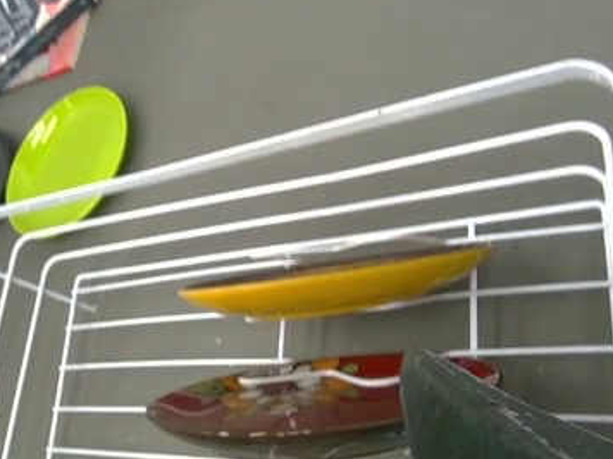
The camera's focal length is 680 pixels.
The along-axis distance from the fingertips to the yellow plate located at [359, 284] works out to 8.6 centimetres.
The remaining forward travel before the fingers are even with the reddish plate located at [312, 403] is 5.9 centimetres.
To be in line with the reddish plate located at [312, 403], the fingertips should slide 4.5 centimetres right.
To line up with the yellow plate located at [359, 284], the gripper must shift right.
